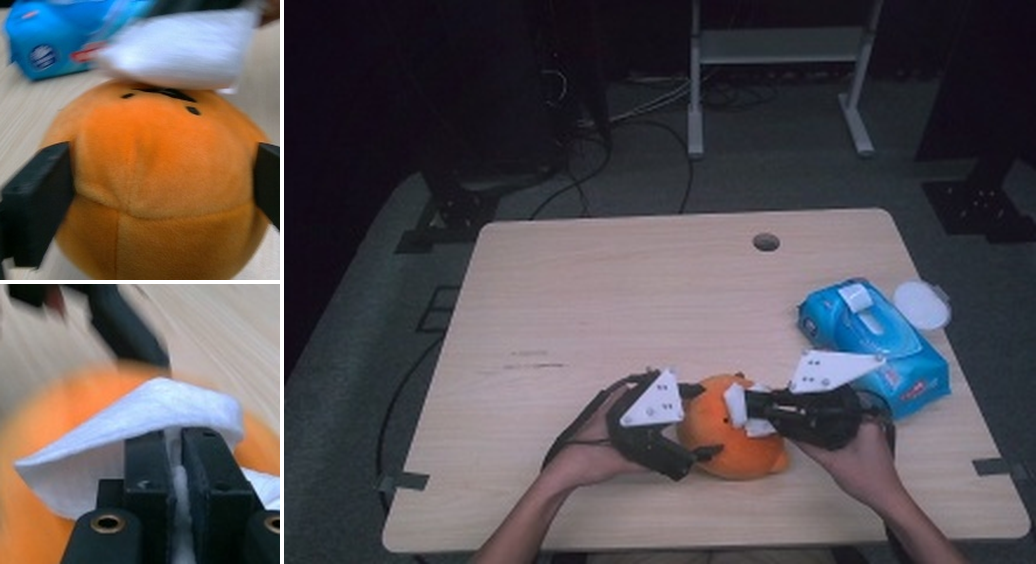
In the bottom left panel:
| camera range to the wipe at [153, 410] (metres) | 0.102 |
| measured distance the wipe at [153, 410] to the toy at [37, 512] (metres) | 0.039 |
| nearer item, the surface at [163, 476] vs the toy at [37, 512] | surface at [163, 476] |
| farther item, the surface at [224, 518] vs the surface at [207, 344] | surface at [207, 344] |
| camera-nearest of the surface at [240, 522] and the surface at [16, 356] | surface at [240, 522] |
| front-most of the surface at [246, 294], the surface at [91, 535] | surface at [91, 535] |
